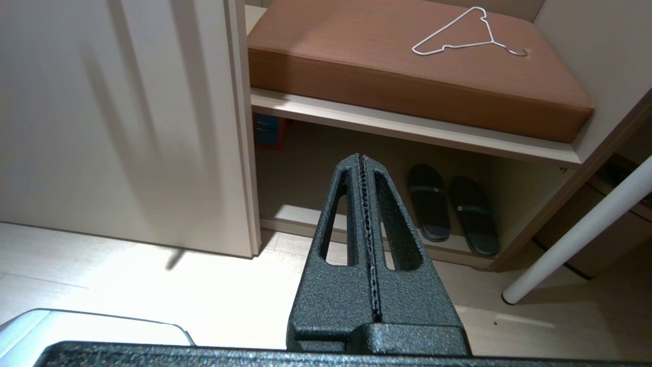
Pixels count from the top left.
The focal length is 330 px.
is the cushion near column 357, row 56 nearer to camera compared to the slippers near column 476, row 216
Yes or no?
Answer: Yes
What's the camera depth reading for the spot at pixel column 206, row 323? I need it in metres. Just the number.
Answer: 0.758
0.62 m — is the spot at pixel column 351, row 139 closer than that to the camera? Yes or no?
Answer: No
